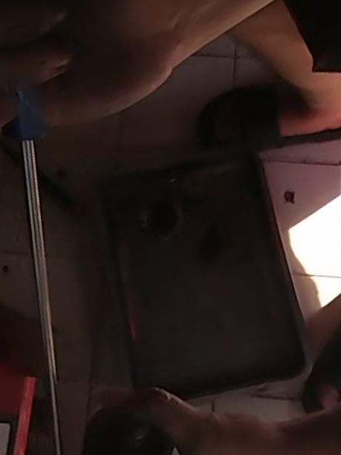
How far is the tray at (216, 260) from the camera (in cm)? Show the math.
Endpoints: (179, 164), (226, 390)
Actual size ≈ 38.0 cm
Size in pixels = √((226 - 179)² + (390 - 164)²) = 231 px
Focal length ≈ 500 px
Distance from the camera = focal length × actual size / size in pixels = 500 × 38.0 / 231 = 82.3 cm
